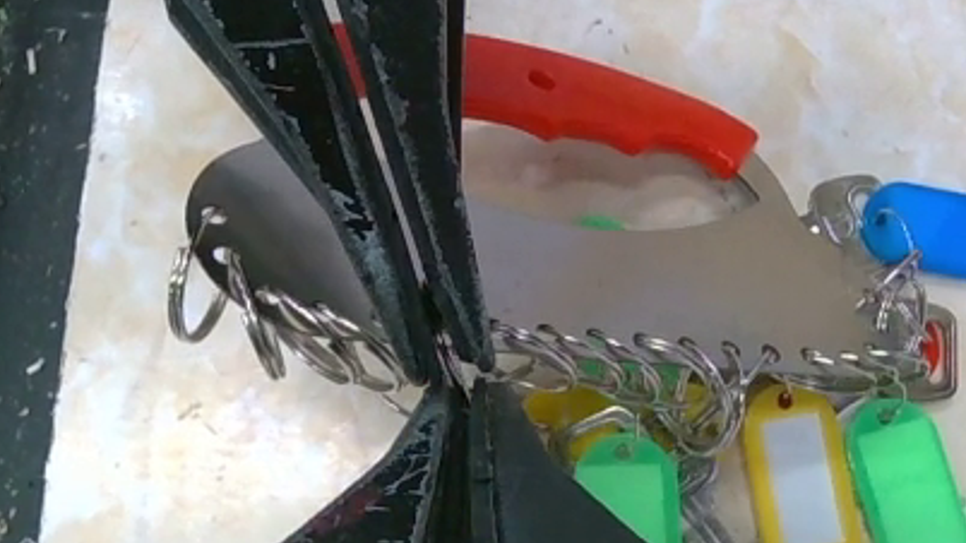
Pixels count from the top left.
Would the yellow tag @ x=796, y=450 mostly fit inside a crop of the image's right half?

Yes

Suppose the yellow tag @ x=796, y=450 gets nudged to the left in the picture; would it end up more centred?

Yes

